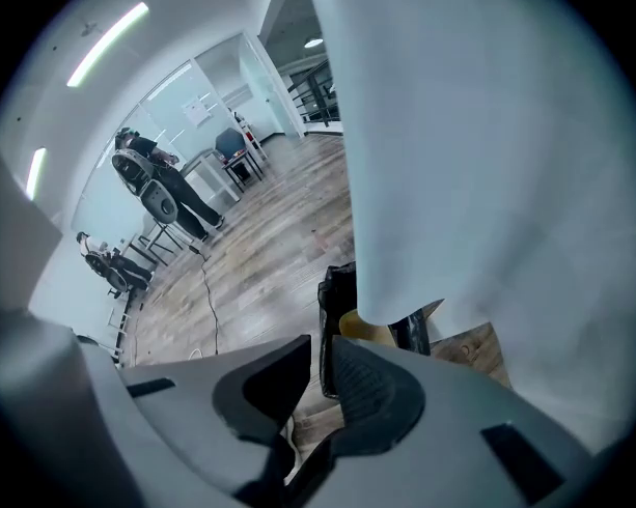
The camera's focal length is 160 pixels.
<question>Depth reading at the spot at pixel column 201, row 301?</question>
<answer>Approx. 102.8 centimetres</answer>
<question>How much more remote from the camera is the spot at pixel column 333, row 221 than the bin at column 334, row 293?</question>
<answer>Approx. 54.6 centimetres</answer>
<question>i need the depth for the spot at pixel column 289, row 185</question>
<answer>Approx. 145.6 centimetres</answer>
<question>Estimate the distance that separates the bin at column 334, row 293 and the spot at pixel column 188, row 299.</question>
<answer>Approx. 146.3 centimetres</answer>
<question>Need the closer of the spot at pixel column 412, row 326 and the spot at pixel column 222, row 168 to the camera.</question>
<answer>The spot at pixel column 412, row 326</answer>
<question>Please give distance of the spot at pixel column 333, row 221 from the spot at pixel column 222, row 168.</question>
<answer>Approx. 179.0 centimetres</answer>
